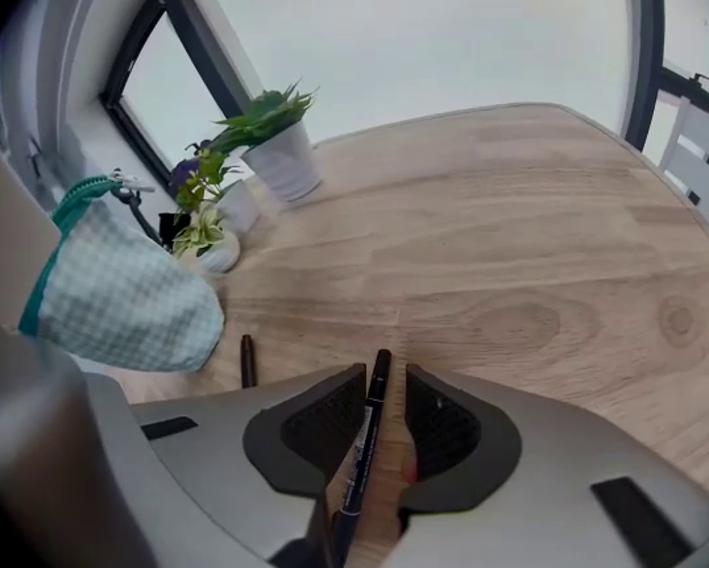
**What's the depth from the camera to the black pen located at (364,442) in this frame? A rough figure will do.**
about 9 cm

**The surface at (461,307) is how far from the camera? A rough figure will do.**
about 11 cm

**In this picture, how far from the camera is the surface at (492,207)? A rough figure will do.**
about 14 cm

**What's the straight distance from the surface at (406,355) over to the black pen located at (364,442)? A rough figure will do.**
about 5 cm

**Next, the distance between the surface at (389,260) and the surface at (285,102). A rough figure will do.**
about 25 cm

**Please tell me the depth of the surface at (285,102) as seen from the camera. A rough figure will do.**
about 20 cm

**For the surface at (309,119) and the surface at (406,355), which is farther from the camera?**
the surface at (309,119)

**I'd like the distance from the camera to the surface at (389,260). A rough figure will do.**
about 16 cm

